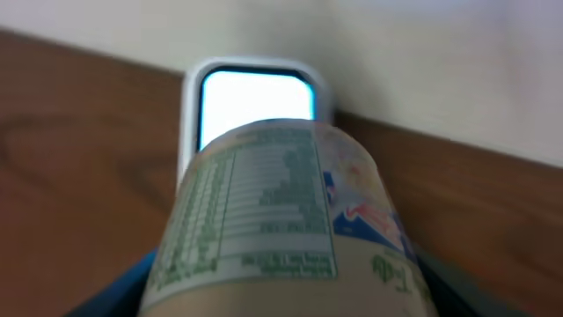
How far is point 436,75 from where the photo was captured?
0.269 metres

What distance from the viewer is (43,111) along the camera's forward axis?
0.795ft

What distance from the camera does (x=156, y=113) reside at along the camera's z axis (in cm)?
25.6

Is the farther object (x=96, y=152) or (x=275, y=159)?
(x=96, y=152)

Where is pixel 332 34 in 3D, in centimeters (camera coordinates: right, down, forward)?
(5.2, -12.0, 27.9)

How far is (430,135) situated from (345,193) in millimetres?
259

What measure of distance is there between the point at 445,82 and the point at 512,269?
173 mm

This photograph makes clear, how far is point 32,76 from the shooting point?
0.255 meters

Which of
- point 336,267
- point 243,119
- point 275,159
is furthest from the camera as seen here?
point 243,119

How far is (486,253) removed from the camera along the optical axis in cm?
24.3

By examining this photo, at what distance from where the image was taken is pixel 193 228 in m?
0.065

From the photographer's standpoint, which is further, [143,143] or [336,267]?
[143,143]

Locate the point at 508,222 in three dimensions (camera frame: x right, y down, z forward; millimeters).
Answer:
(209, 59, 258)

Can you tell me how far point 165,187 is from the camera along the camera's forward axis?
0.229 meters

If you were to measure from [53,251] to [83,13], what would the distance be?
0.220 metres

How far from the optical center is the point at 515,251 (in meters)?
0.247

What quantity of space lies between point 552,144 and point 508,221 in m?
0.091
